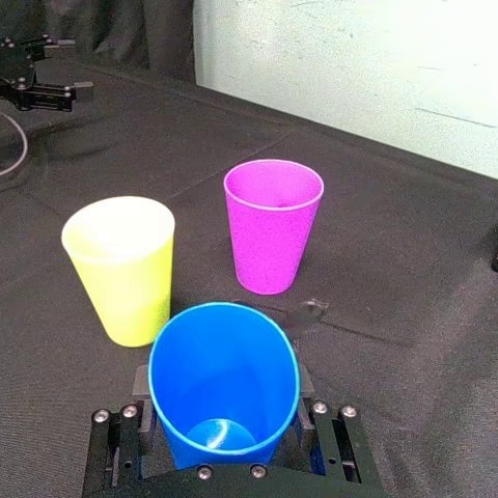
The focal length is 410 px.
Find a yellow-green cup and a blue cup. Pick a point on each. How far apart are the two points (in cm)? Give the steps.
Yellow-green cup: at (120, 269), depth ≈ 21.2 cm
Blue cup: at (222, 372), depth ≈ 18.7 cm
Offset across the image ≈ 6.9 cm
Depth offset = 21.2 − 18.7 = 2.5 cm
Total distance = √(offset across the image² + depth offset²) = √(6.9² + 2.5²) = 7.3 cm
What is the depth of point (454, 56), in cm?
60.4
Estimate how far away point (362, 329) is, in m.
0.272
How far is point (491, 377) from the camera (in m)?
0.241
